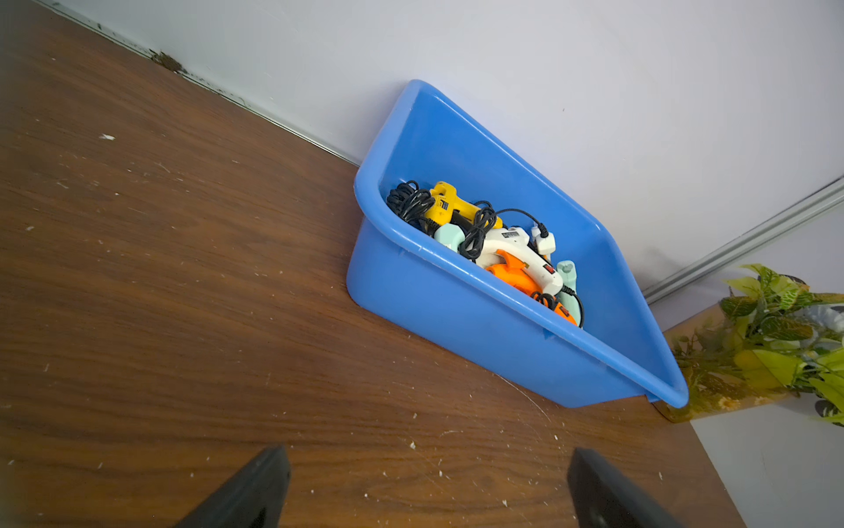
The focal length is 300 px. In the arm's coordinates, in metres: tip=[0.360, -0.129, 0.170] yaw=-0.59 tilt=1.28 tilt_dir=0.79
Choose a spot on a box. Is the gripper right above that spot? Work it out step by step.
Box: pixel (457, 314)
Where the gripper would land: (295, 516)
Gap right in the picture ≈ 0.087 m
Gap up in the picture ≈ 0.138 m
Picture right, in the arm's axes = (cos(yaw), sin(yaw)) = (cos(-0.59), sin(-0.59)) = (0.831, -0.556)
Picture up, in the arm's axes = (-sin(yaw), cos(yaw)) = (0.556, 0.831)
Move = gap right × picture right + gap up × picture up = 0.087 × (0.831, -0.556) + 0.138 × (0.556, 0.831) = (0.149, 0.066) m
Target = tip + move = (0.360, -0.129) + (0.149, 0.066) = (0.509, -0.063) m
Length of the move = √(0.149² + 0.066²) = 0.163 m
Lined up (within 0.02 m)? 0.163 ≥ 0.02, so no
